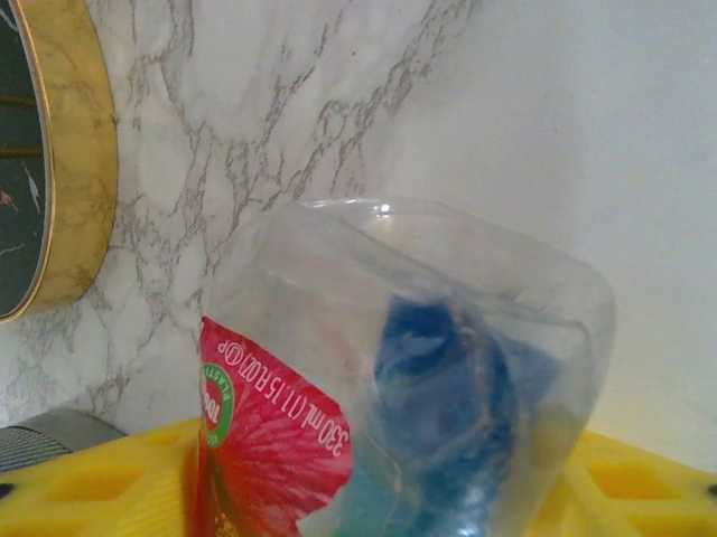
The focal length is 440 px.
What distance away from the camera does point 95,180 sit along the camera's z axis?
13.9 cm

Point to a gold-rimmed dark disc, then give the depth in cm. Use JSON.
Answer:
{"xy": [45, 157], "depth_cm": 12.8}

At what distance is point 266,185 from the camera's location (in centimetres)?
11.4

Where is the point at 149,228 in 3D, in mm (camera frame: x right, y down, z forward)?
(-68, -14, 142)

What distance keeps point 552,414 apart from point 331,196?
6.6 cm

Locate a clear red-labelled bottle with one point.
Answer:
[336, 369]

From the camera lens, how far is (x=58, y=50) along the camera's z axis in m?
0.12

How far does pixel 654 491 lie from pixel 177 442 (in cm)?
8.0

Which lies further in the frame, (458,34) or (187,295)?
(187,295)

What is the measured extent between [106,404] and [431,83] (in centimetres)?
17.8

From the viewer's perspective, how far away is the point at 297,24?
9.9cm

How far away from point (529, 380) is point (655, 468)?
22mm

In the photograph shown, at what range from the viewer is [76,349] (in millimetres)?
184

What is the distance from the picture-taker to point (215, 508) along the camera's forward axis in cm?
6.5

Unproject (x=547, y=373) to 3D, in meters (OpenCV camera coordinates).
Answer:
(0.035, 0.019, 0.081)

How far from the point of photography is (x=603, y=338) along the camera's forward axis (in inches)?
3.21

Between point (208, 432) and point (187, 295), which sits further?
point (187, 295)

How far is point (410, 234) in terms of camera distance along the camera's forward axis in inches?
3.74
